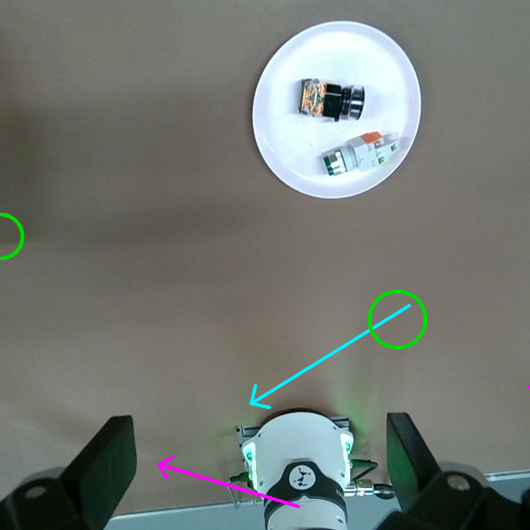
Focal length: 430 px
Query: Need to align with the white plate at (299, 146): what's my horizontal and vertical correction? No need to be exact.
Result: Move the gripper 0.03 meters right and 0.16 meters up.
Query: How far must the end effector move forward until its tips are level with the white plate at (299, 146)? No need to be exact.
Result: Something like 0.34 meters.
